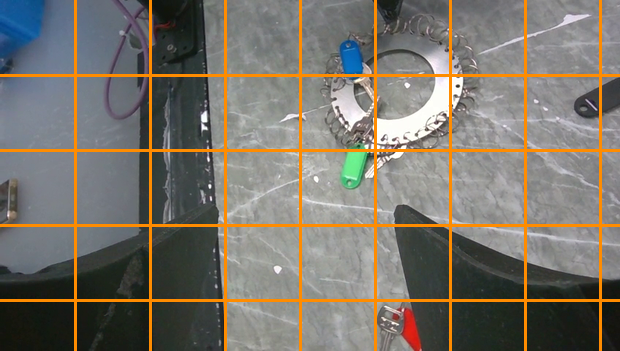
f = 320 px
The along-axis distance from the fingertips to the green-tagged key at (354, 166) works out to 0.141 m.
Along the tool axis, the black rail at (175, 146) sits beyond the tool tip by 0.227 m.
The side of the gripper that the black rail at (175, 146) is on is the left.
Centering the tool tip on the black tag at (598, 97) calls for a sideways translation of 0.255 m to the right.
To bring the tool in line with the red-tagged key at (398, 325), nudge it right.
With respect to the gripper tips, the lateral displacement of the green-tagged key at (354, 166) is 0.046 m to the right.
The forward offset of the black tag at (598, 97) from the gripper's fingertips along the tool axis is 0.150 m.
